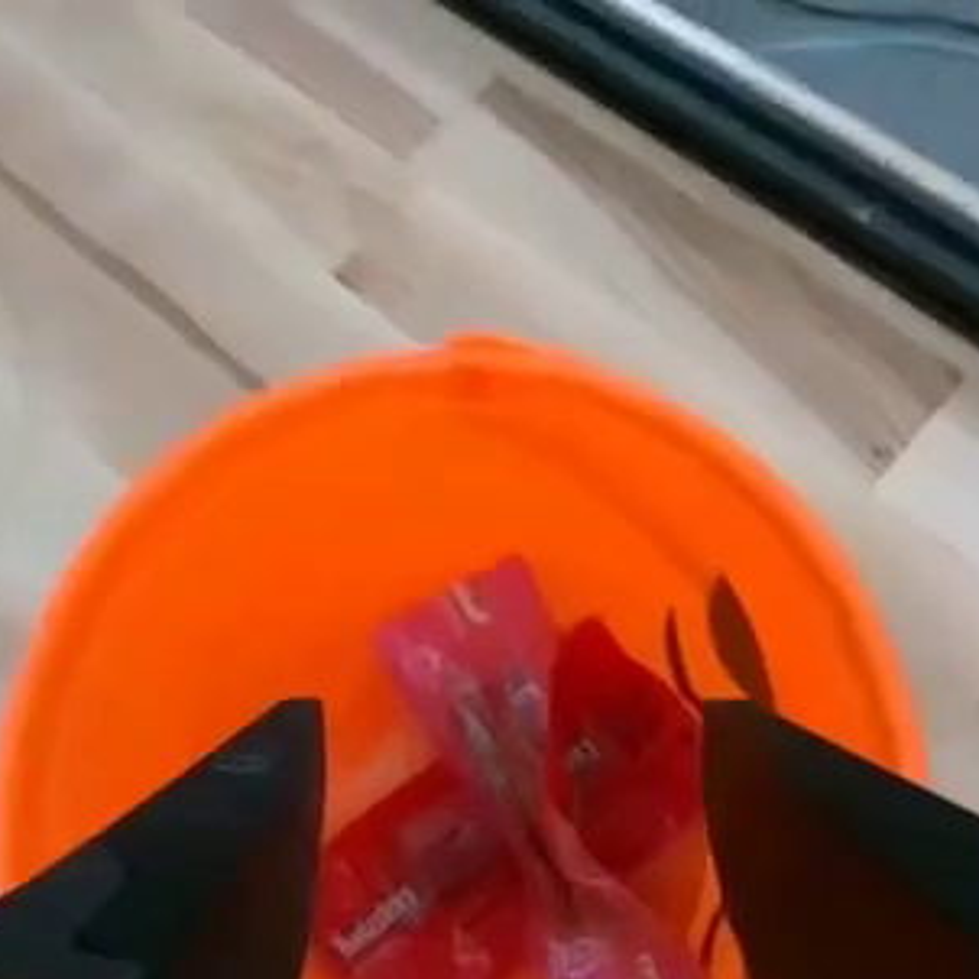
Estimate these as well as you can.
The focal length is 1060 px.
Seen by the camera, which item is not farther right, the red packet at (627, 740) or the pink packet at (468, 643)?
the pink packet

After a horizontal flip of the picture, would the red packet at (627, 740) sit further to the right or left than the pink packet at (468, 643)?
left

